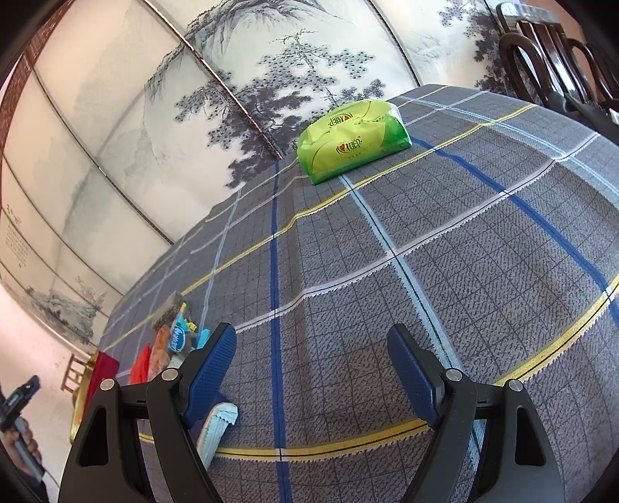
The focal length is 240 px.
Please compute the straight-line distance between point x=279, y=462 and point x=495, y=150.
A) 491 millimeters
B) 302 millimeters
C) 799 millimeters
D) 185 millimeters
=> B)
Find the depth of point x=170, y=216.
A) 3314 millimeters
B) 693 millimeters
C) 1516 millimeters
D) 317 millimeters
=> B)
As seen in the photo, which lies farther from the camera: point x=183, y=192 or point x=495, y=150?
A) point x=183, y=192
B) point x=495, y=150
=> A)
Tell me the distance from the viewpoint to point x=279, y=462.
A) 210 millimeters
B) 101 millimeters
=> B)
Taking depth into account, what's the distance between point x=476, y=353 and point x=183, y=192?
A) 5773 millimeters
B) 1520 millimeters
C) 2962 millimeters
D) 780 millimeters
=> D)
